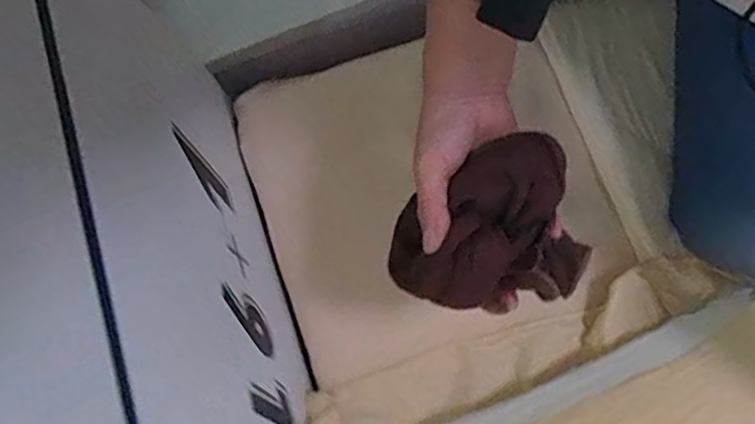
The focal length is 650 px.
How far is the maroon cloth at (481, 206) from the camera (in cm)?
42.1
